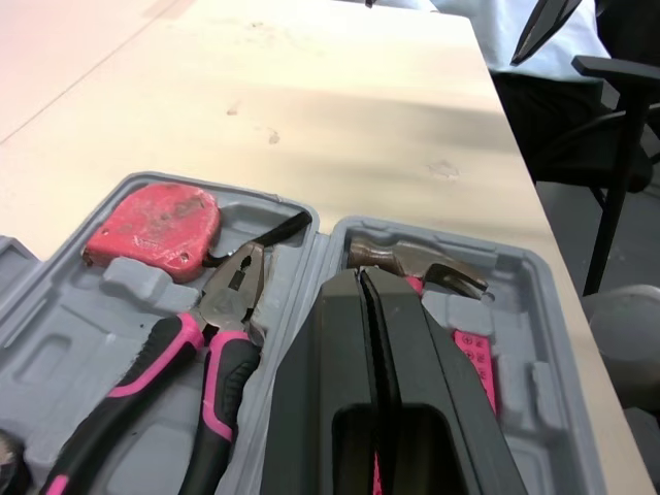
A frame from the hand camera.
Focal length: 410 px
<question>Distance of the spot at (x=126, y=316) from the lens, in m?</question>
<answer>0.183</answer>
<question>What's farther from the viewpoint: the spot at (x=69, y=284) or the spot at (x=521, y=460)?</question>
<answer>spot at (x=69, y=284)</answer>
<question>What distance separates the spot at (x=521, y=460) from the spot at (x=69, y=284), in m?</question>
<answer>0.208</answer>
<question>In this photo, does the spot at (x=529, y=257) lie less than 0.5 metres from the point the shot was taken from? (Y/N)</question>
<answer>Y</answer>
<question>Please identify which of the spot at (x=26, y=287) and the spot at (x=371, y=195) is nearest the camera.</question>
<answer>spot at (x=26, y=287)</answer>
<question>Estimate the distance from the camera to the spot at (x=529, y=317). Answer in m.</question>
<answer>0.199</answer>
